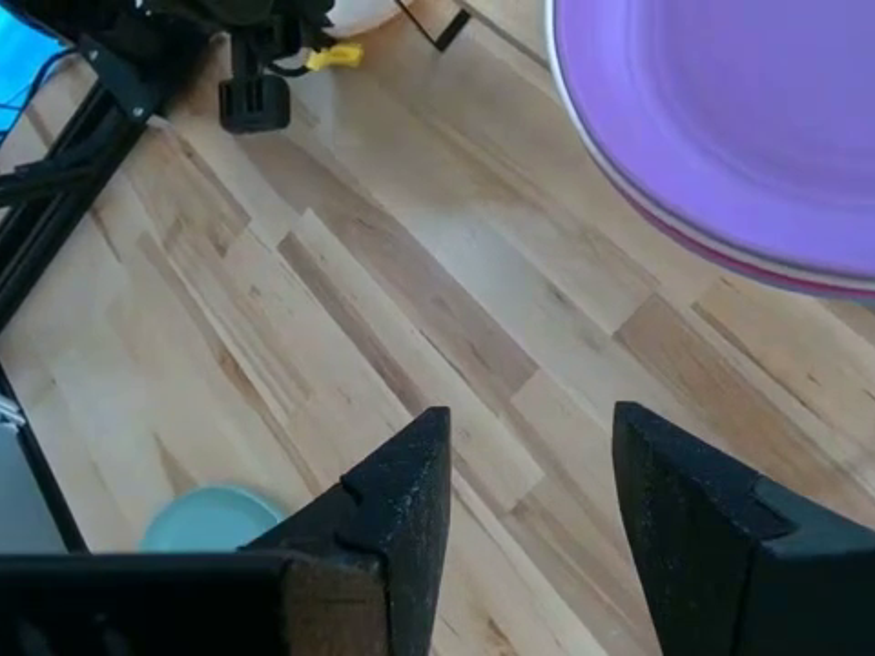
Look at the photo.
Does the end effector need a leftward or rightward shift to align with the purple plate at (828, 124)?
For the purple plate at (828, 124), it's right.

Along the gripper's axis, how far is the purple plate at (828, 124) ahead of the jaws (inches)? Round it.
I'd say 3 in.

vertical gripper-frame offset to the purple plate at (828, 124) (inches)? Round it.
Go 2 in up.

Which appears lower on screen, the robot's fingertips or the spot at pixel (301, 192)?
In the 2D image, the robot's fingertips appear lower than the spot at pixel (301, 192).

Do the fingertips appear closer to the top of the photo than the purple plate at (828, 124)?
No.

